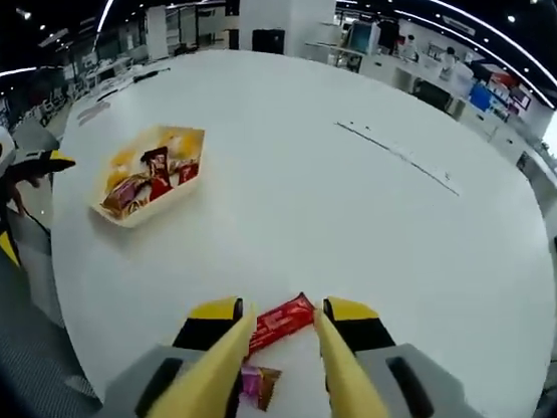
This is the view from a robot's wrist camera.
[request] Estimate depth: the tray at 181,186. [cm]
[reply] 23 cm
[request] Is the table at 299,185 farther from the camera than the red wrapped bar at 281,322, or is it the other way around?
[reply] the table
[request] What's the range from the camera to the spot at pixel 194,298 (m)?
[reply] 0.18 m
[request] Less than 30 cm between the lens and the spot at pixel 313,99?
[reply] no
